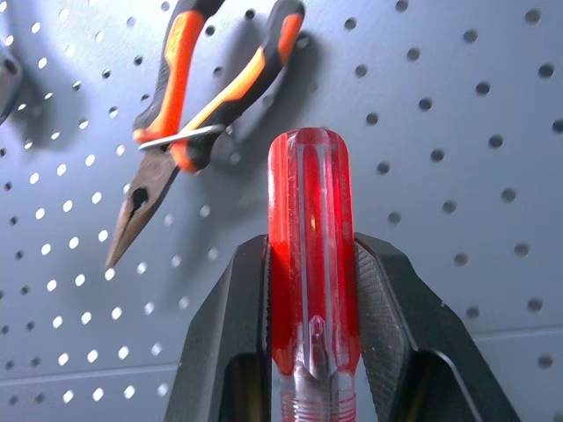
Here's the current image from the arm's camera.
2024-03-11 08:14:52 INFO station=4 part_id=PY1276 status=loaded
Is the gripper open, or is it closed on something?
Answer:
Closed on a red handle
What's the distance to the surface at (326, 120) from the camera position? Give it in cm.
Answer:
17.9
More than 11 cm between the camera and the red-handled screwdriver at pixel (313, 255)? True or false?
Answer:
false
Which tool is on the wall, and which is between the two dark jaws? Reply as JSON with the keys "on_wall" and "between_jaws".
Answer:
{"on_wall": "pliers", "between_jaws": "screwdriver"}
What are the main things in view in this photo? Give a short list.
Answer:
Pliers, red-handled screwdriver, gripper jaws, grey pegboard
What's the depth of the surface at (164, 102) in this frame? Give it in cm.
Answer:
17.3
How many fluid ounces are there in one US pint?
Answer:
One US pint is 16 US fluid ounces.
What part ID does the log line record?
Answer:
PY1276
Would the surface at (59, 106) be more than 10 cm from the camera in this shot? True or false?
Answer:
true
